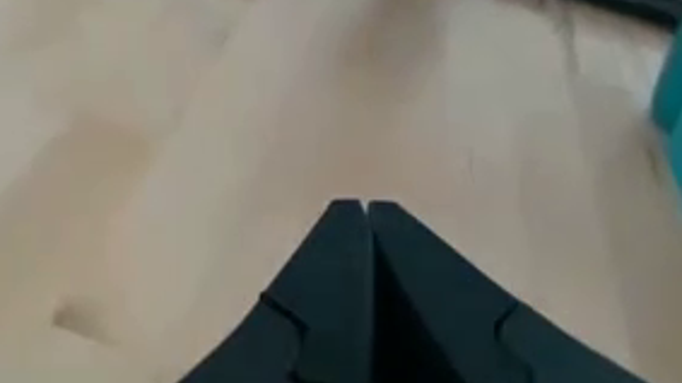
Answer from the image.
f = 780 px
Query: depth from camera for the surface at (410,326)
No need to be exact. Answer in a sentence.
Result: The surface at (410,326) has a depth from the camera of 8 centimetres.
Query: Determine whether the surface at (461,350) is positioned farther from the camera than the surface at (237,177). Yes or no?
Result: No.
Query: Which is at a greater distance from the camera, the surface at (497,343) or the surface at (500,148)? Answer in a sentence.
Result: Between the surface at (500,148) and the surface at (497,343), the one that lies farther from the camera is the surface at (500,148).
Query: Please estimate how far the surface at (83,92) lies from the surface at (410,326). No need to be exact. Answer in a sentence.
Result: From the surface at (83,92) to the surface at (410,326) it is 35 centimetres.
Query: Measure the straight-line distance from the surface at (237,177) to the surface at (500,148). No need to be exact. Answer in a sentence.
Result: A string stretched from the surface at (237,177) to the surface at (500,148) would measure 18 centimetres.
